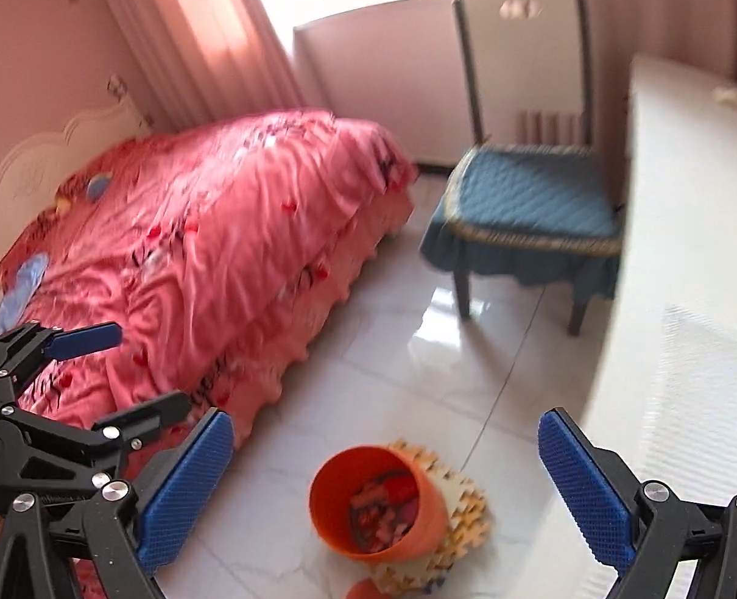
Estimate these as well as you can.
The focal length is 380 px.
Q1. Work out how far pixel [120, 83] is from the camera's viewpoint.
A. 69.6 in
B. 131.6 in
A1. A

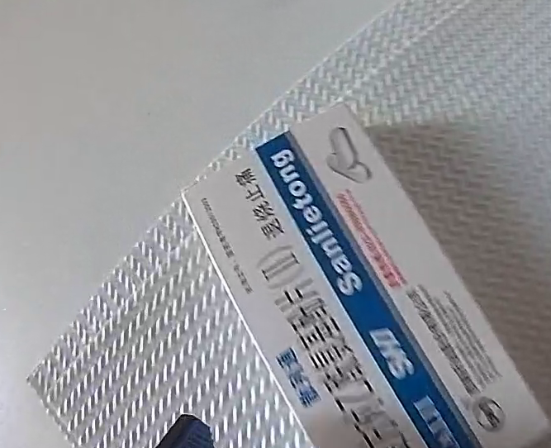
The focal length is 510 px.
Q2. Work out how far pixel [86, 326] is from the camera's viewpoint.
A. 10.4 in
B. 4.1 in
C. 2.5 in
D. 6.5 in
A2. D

